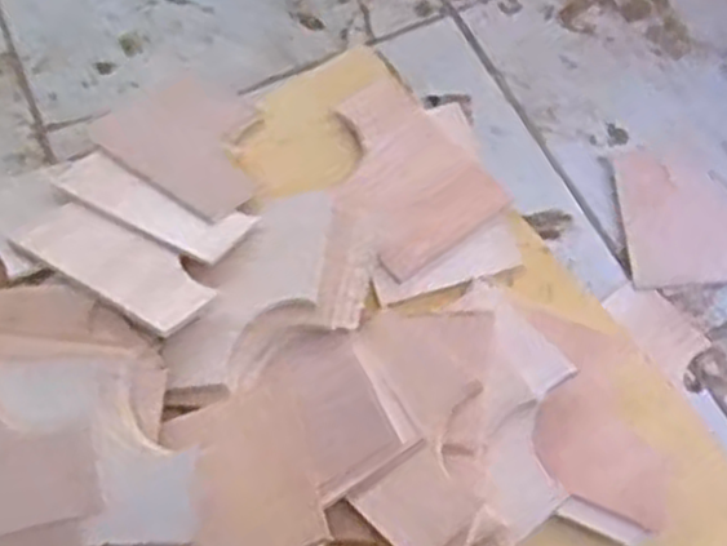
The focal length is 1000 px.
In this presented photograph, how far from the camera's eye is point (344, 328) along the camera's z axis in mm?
437

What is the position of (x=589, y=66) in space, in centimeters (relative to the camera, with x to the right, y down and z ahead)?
(15.9, -14.6, 69.3)

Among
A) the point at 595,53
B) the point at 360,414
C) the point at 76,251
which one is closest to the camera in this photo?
the point at 360,414

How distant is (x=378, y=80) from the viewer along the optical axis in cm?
52.4

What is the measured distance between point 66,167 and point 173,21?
0.875ft

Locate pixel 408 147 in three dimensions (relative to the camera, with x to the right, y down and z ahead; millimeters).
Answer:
(23, -62, 493)

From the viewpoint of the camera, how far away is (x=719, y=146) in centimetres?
65.1

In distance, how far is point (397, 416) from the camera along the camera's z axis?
1.337 ft

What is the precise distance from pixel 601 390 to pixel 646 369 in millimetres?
26

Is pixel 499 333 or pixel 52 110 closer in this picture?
pixel 499 333

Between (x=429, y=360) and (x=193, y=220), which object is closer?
(x=429, y=360)

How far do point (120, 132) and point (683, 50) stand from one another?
402 millimetres

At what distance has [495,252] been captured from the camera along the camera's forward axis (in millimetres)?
473

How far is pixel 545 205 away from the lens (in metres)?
0.64

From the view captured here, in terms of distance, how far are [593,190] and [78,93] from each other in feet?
1.20

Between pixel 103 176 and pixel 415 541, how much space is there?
240mm

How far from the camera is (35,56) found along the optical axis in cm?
72.9

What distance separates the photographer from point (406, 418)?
0.41 m

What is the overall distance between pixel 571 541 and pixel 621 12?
0.44m

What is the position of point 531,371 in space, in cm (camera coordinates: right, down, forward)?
(7.0, 4.1, 41.2)

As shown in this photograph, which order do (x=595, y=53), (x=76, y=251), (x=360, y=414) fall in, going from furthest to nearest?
1. (x=595, y=53)
2. (x=76, y=251)
3. (x=360, y=414)

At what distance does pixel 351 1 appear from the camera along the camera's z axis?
73.2 cm

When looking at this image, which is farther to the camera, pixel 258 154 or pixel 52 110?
pixel 52 110
